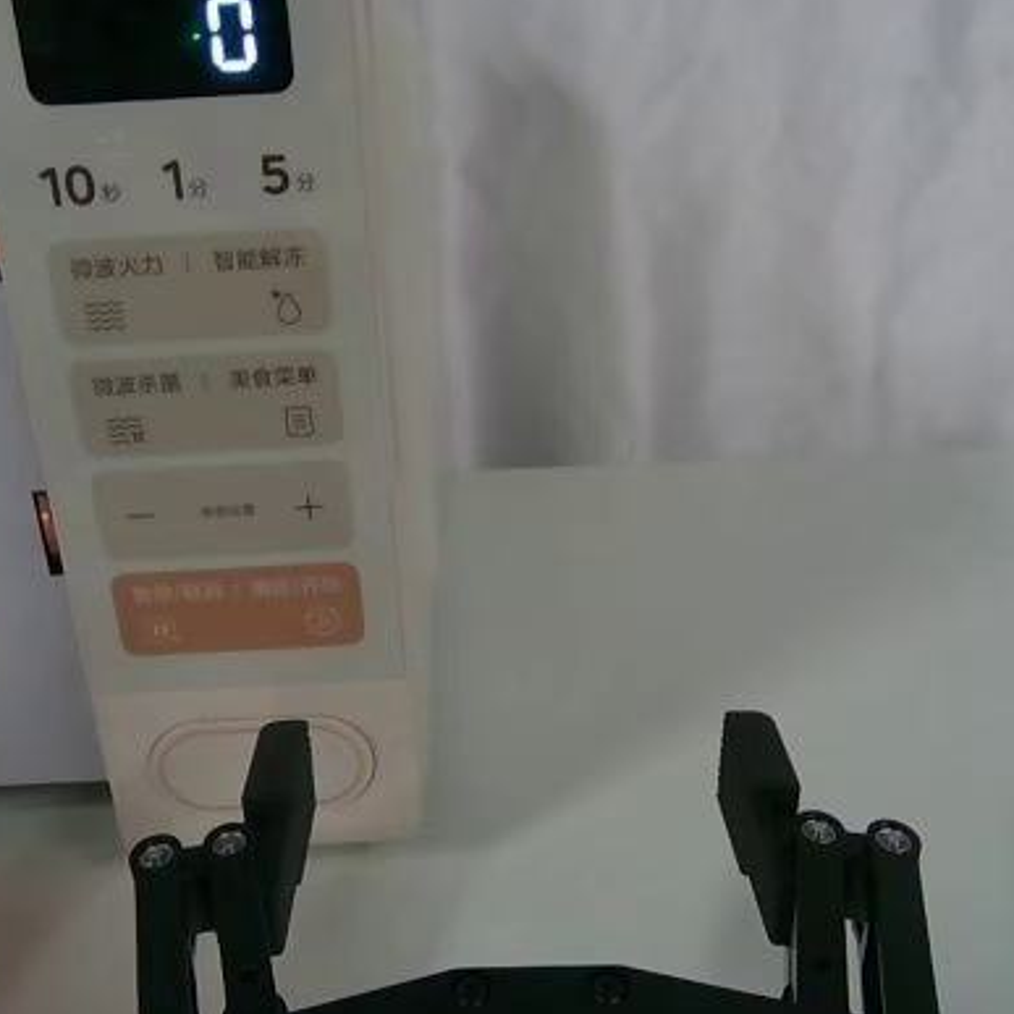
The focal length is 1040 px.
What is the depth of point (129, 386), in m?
0.226
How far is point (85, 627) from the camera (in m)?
0.247
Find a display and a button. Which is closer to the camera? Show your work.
Display: pixel (153, 35), depth ≈ 20.0 cm
Button: pixel (208, 766), depth ≈ 26.4 cm
Depths: 20.0 < 26.4
Closer: display
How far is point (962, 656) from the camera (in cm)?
36.2
